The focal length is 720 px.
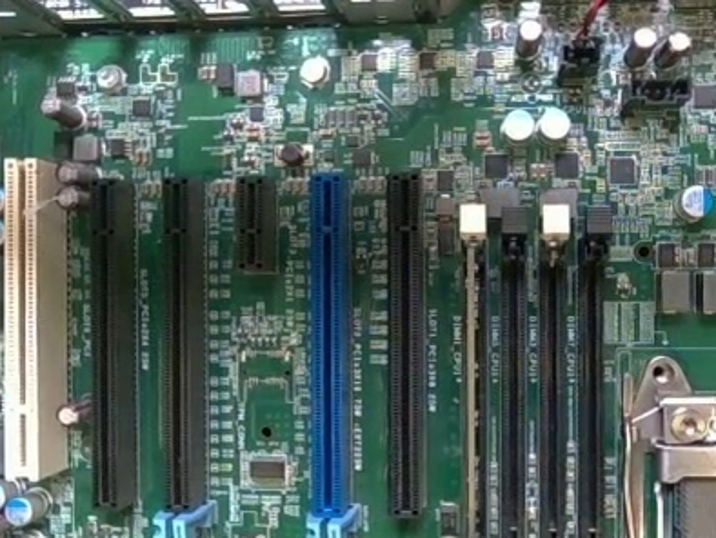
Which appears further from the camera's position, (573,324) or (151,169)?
(151,169)

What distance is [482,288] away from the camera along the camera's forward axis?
7.41 inches

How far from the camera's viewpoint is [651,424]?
0.179 meters

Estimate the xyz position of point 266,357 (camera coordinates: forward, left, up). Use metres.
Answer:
(0.201, 0.025, -0.025)

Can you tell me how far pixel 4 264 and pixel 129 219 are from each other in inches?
1.52

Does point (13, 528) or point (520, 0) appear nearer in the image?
point (520, 0)

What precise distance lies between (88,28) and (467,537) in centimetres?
17.7

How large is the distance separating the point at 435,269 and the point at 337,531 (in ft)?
0.239

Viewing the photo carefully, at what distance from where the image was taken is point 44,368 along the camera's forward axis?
0.200m

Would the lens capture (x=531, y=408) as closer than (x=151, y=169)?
Yes

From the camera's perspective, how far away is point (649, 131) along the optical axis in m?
0.185

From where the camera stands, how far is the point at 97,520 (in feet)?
0.683

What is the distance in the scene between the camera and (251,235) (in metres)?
0.195

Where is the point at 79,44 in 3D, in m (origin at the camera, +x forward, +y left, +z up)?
(0.214, 0.079, 0.064)

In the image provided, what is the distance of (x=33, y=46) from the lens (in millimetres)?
217

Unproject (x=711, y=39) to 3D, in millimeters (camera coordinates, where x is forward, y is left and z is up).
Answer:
(183, -94, 61)

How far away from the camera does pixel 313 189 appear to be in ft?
0.629

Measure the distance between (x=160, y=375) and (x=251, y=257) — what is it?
0.042m

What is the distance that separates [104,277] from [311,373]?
6.3 cm

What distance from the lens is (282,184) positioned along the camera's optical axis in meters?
0.203

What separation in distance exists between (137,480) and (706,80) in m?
0.191
